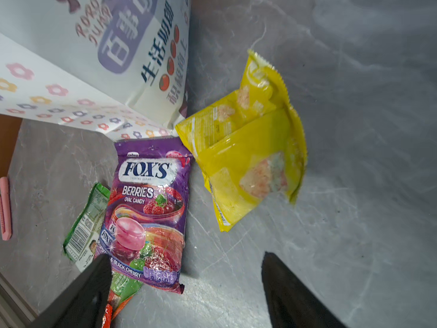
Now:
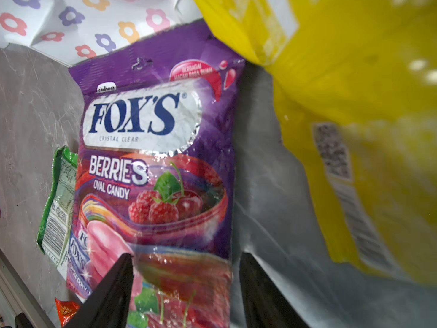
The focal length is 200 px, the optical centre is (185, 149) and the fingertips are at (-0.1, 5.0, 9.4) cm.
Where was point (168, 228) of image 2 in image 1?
[159, 216]
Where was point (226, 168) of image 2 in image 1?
[185, 194]
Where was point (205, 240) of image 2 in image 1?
[173, 223]
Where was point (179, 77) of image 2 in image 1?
[169, 156]
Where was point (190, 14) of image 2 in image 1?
[176, 133]
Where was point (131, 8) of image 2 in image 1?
[153, 127]
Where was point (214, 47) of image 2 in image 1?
[184, 148]
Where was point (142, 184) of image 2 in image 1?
[150, 197]
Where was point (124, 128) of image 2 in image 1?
[144, 174]
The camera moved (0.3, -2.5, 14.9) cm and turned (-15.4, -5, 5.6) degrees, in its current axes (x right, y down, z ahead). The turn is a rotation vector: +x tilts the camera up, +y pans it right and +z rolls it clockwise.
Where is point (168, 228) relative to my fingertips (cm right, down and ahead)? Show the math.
Match in image 1: (159, 216)
Lens distortion: small
Without the rotation = (159, 216) rotated by (15.4, 5, -5.6) degrees = (181, 161)
Parallax in y = 161 - 228 = -67 px
Pixels from centre = 161 - 149 = 12 px
Depth = (focal length * move down - pixels from centre * move ahead) / parallax = (200 * (-2.5) - 12 * 14.9) / (-67) = (-500 - 178.8) / (-67) = -678.8 / (-67) = 10.1 cm
Right of the camera ≈ -0.9 cm
Down from the camera ≈ 3.7 cm
Offset = (right, down, depth) - fingertips = (-0.9, 3.7, 10.1) - (-0.1, 5.0, 9.4) = (-0.8, -1.3, 0.7) cm
Would the fingertips close on that exact spot? maybe
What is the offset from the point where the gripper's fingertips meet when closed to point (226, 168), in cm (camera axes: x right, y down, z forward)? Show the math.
Match in image 1: (185, 194)
Lens distortion: small, but non-square pixels can throw off triangulation
Depth ≈ 9.6 cm
Right of the camera = (x - centre x) * depth / focal length = (226 - 185) * 9.6 / 200 = 2.0 cm
Down from the camera = (y - centre y) * depth / focal length = (168 - 149) * 9.6 / 200 = 0.9 cm
Offset = (right, down, depth) - fingertips = (2.0, 0.9, 9.6) - (-0.1, 5.0, 9.4) = (2.1, -4.1, 0.2) cm
Would the fingertips close on that exact spot? no
